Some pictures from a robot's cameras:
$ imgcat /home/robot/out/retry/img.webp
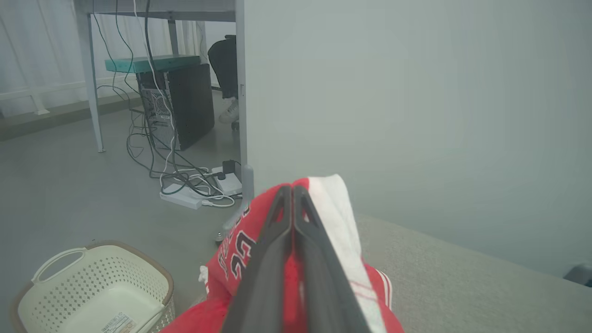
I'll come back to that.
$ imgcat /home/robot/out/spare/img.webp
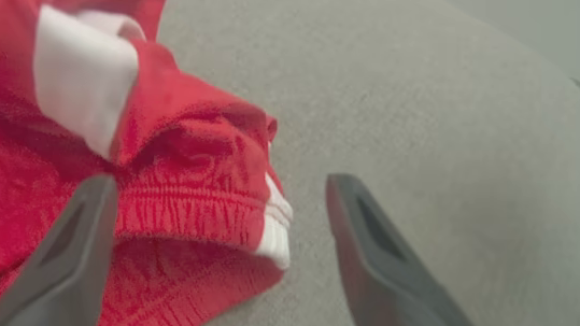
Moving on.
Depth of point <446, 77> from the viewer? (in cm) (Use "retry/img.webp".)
roughly 46.9 centimeters
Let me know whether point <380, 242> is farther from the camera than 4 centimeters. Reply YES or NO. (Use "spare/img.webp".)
YES
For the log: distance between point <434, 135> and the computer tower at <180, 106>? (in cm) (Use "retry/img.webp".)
roughly 130.0 centimeters
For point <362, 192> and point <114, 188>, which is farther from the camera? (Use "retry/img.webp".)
point <114, 188>
